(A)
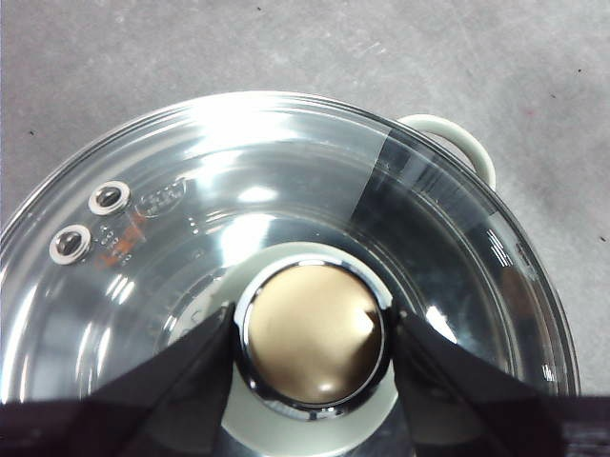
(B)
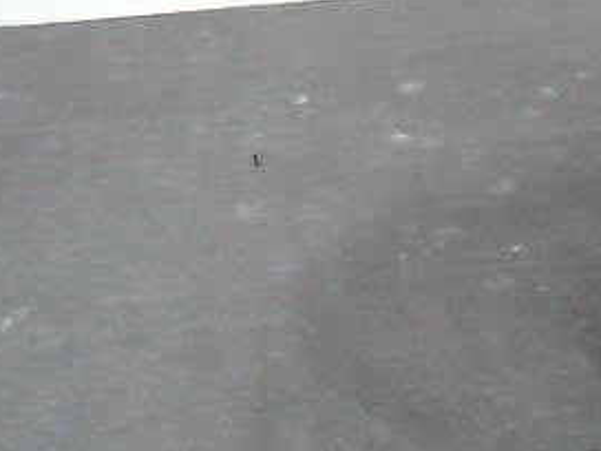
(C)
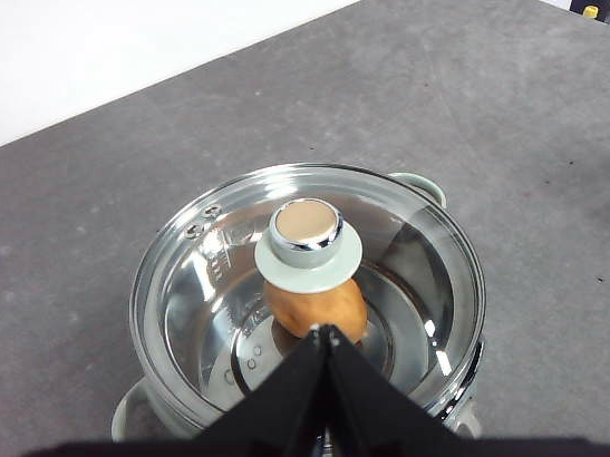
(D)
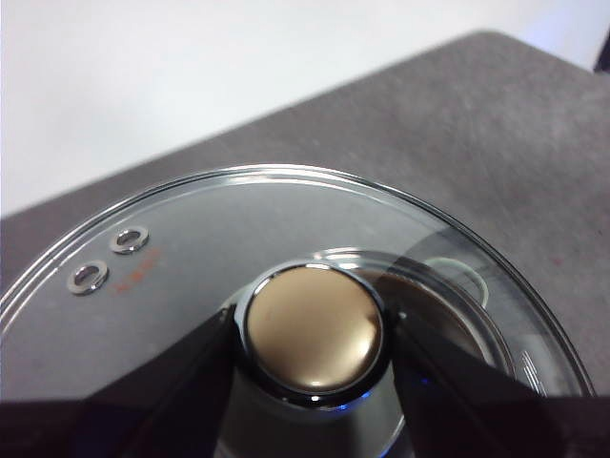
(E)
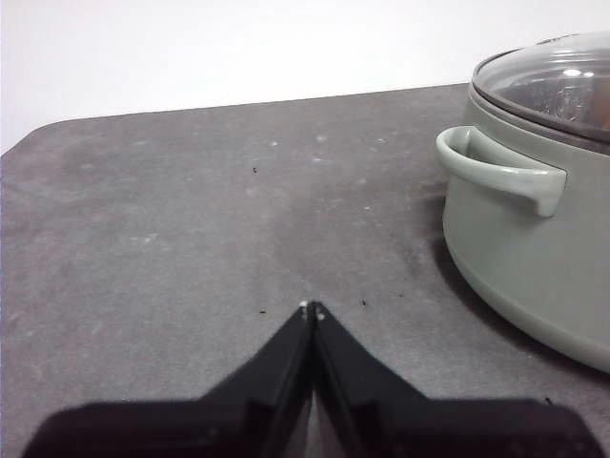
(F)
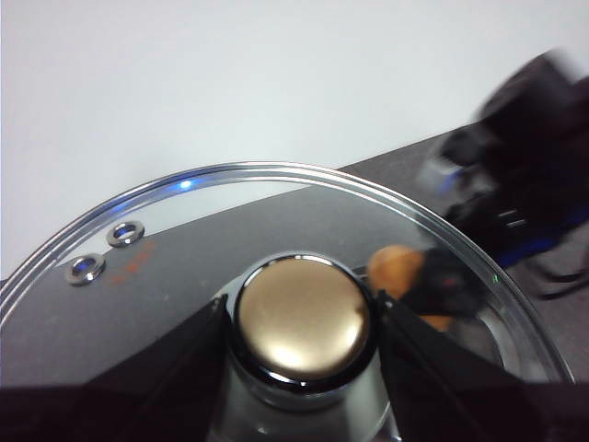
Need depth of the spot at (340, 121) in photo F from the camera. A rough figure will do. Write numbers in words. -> eighty-eight centimetres
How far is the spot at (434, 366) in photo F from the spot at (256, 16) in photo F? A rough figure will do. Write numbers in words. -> seventy-one centimetres
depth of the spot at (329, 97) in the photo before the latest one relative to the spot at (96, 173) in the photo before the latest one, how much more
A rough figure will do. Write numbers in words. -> twenty-two centimetres
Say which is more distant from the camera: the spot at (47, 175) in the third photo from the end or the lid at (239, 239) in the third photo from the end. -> the spot at (47, 175) in the third photo from the end
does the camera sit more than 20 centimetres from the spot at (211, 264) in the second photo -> yes
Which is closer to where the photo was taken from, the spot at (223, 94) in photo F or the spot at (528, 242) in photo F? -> the spot at (528, 242) in photo F
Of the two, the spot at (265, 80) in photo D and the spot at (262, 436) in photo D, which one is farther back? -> the spot at (265, 80) in photo D
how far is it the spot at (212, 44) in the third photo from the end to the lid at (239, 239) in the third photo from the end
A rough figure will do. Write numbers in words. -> fifty-six centimetres
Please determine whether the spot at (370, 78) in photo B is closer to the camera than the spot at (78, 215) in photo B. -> no
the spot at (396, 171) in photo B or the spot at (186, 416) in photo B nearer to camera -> the spot at (186, 416) in photo B
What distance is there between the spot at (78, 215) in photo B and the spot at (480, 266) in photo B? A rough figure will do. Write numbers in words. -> nineteen centimetres
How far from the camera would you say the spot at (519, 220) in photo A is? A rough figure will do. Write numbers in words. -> thirty-seven centimetres
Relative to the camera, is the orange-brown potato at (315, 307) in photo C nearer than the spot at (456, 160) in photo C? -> yes
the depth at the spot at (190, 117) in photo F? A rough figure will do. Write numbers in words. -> seventy-four centimetres
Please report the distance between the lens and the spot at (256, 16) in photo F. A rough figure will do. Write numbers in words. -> sixty-nine centimetres
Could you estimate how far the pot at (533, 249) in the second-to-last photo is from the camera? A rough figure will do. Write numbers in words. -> twenty-three centimetres
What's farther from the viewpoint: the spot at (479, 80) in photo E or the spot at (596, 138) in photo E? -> the spot at (479, 80) in photo E
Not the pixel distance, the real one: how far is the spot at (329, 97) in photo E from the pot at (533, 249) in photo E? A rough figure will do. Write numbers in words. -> fifty-seven centimetres
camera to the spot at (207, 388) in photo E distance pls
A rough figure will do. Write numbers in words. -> twenty-six centimetres
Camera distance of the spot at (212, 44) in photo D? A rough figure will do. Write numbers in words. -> sixty-eight centimetres
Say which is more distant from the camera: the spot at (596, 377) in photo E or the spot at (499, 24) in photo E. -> the spot at (499, 24) in photo E
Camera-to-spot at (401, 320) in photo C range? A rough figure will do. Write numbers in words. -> forty-three centimetres
